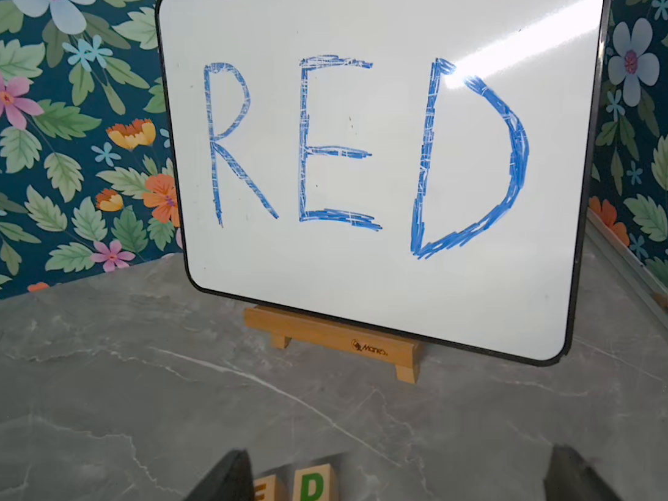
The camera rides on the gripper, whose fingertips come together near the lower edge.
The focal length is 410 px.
Along the approach direction, how far must the gripper still advance to reach the wooden block at (313, 494)?
A) 5.4 inches
B) 3.5 inches
A

If we only count the gripper's forward direction, how far is the wooden stand at (382, 346) from the fingertips?
A) 5.7 inches
B) 9.1 inches
B

How far do I shift left or right to line up with the wooden block at (313, 494)?
A) 2.3 inches left
B) 2.3 inches right
A

So is the word at (313, 64) left of the fingers, or right of them?
A) right
B) left
B

